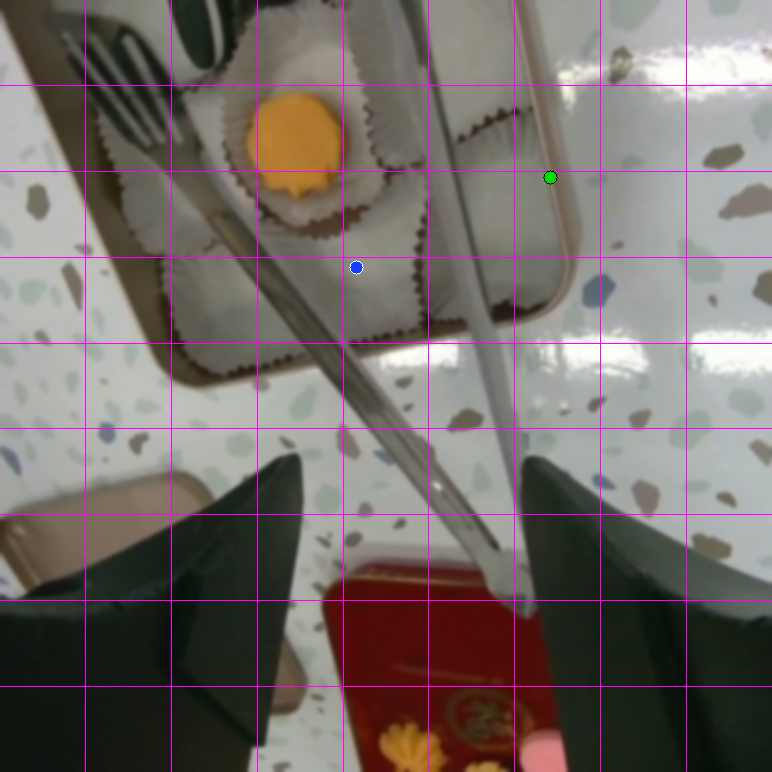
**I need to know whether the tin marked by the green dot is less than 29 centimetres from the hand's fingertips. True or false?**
True.

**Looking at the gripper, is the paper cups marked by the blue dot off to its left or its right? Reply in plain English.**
The paper cups marked by the blue dot lies to the gripper's left.

